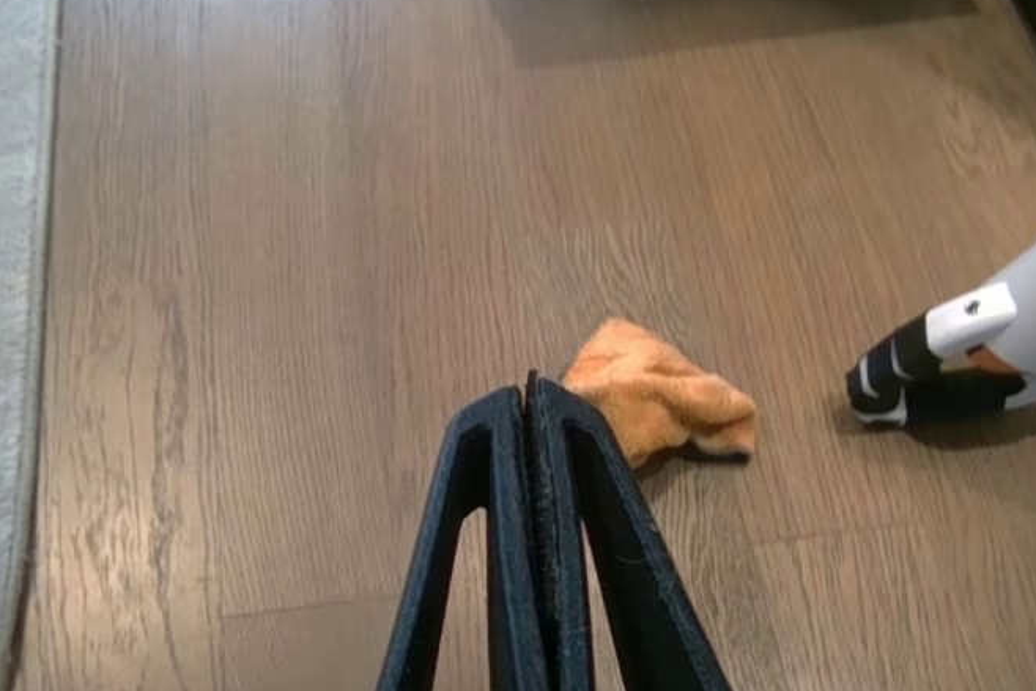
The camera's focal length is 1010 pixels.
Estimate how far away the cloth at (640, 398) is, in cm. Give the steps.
Physical size ≈ 13.4 cm
Opposite edges: (575, 355), (727, 456)
Apparent size = √((727 − 575)² + (456 − 355)²) = 182 px
Depth = focal length × physical size ÷ apparent size = 1010 × 13.4 ÷ 182 = 74.4 cm
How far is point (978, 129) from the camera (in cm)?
88.1
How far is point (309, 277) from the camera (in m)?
0.836
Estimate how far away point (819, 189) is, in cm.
85.6
